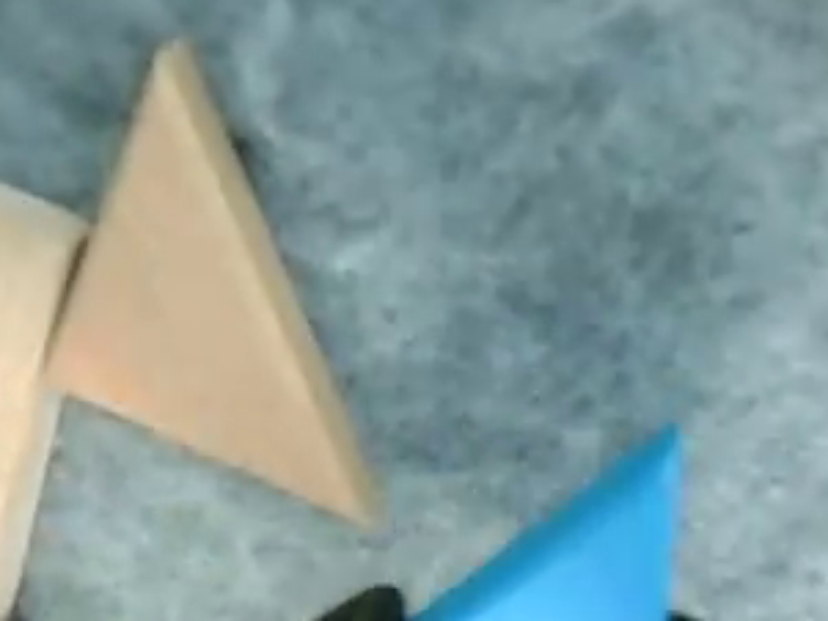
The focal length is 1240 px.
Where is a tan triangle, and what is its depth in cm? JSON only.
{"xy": [182, 336], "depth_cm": 11.5}
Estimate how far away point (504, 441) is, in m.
0.13
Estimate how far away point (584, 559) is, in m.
0.11
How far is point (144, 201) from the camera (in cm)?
11.0
